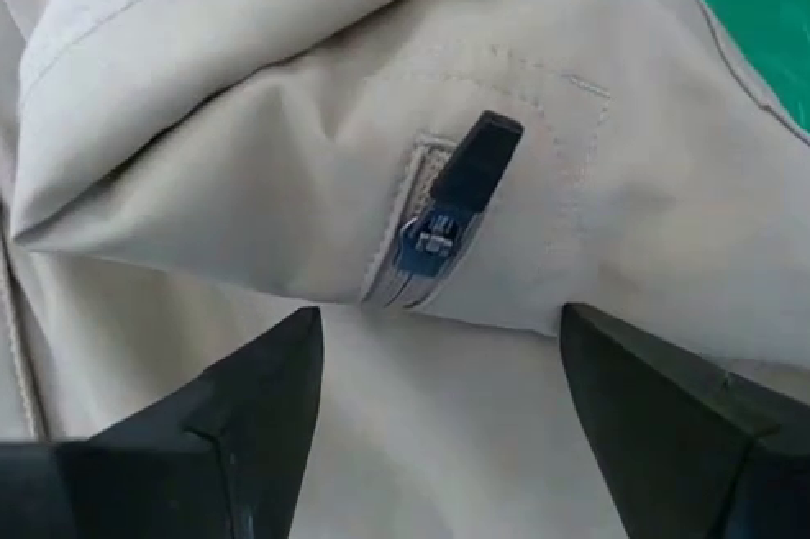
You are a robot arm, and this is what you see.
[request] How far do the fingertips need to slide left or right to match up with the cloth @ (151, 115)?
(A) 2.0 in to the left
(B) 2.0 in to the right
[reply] (A) 2.0 in to the left
